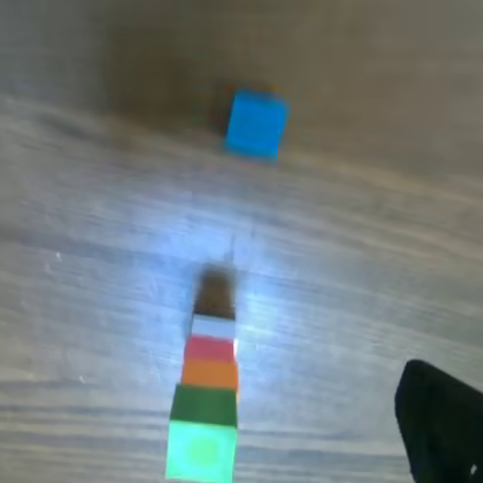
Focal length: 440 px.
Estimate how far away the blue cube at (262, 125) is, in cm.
20.8
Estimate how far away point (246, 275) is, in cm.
25.7
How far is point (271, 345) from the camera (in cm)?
26.6
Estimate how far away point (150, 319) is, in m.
0.268
